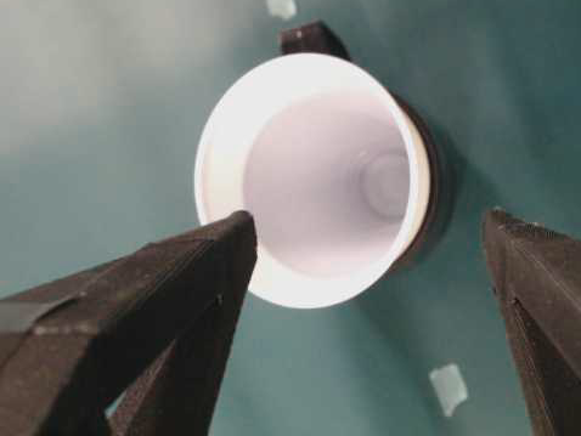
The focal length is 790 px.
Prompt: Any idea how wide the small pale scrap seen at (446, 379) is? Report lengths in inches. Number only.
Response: 0.5

